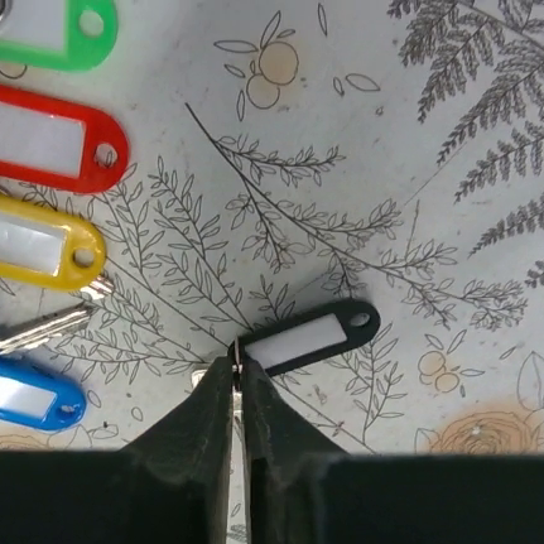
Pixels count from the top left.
**Question:** If the camera were level and pointing due south, would the yellow handle be toward the west or east?
**Answer:** East

**Question:** If I flick the yellow handle sideways toward whichever left-or-right border of the image is farthest, does it go left or right?
**Answer:** Right

**Question:** Reading the picture upward from its lower edge, which comes last, the yellow handle or the blue tag seen at column 9, row 390?
**Answer:** The yellow handle

**Question:** After applying np.flipud to the image, which would appear lower, the yellow handle or the blue tag seen at column 9, row 390?
**Answer:** The yellow handle

